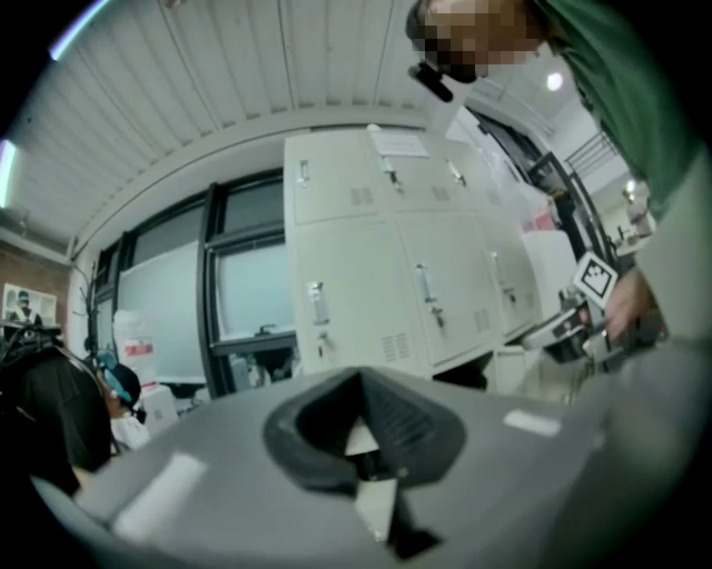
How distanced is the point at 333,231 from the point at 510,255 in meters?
0.639

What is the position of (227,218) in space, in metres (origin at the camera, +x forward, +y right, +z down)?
(1.319, -1.248, -0.652)

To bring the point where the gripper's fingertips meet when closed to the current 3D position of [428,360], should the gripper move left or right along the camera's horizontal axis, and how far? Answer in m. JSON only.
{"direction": "right", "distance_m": 0.182}

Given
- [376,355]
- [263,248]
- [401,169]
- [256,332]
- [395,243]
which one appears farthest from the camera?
[263,248]

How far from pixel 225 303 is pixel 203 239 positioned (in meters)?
0.585

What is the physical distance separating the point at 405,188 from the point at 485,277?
394 millimetres

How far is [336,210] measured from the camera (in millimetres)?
463

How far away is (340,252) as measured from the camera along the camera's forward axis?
439 millimetres

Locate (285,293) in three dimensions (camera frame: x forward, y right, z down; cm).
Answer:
(116.3, -52.0, 6.0)

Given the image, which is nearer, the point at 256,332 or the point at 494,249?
the point at 494,249

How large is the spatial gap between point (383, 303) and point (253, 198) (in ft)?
5.616

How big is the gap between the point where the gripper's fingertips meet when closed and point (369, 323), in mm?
303

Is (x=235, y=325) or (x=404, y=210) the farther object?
(x=235, y=325)

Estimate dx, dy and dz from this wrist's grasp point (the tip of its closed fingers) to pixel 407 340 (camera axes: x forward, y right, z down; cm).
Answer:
(29.8, 12.2, 8.8)

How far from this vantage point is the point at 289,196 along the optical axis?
1.520 ft

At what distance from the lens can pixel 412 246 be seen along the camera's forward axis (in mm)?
459

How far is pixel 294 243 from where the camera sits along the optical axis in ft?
1.423

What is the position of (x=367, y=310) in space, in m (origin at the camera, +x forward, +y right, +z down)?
(0.415, 0.027, 0.063)

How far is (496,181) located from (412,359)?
34.73 inches

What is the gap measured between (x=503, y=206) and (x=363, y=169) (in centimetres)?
61.5

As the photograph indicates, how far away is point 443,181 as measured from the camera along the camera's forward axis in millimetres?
529

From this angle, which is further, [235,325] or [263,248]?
[263,248]

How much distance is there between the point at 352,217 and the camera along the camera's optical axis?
463 millimetres

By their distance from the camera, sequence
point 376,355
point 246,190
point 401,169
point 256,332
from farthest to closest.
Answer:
point 246,190 → point 256,332 → point 401,169 → point 376,355

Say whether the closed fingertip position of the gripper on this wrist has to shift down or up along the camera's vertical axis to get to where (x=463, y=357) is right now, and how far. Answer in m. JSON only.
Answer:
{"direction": "down", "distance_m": 0.151}

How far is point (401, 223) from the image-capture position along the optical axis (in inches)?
18.56

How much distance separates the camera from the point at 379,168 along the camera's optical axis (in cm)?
51.2
